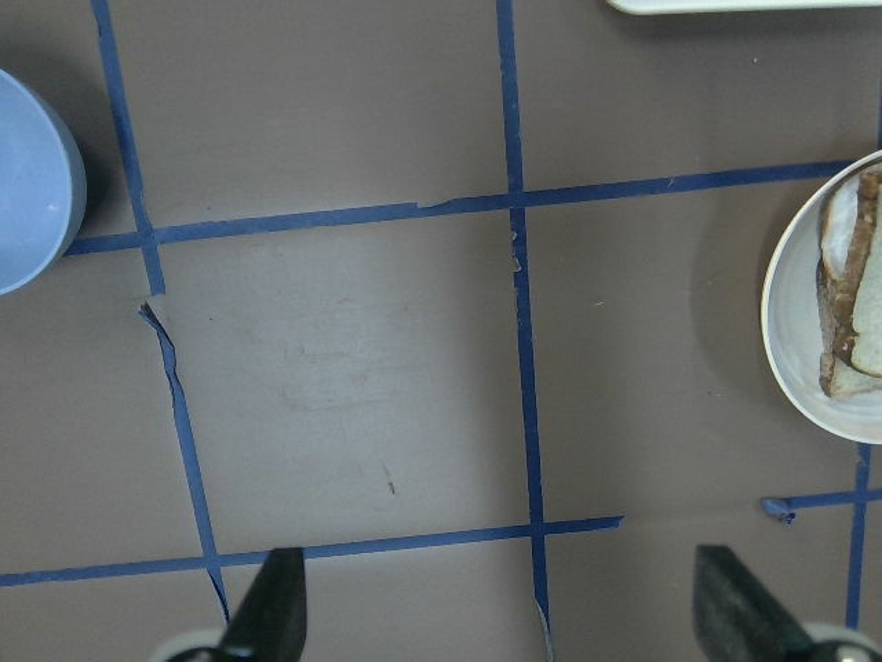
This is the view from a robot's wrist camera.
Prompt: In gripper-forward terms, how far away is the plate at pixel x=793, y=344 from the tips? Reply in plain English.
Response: The fingertips would draw level with the plate at pixel x=793, y=344 after a forward move of 0.269 m.

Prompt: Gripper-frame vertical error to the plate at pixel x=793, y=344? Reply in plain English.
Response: From the hand camera's perspective, the plate at pixel x=793, y=344 is offset from the gripper centerline by 0.022 m up.

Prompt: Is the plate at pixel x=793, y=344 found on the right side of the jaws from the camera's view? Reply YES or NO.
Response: YES.

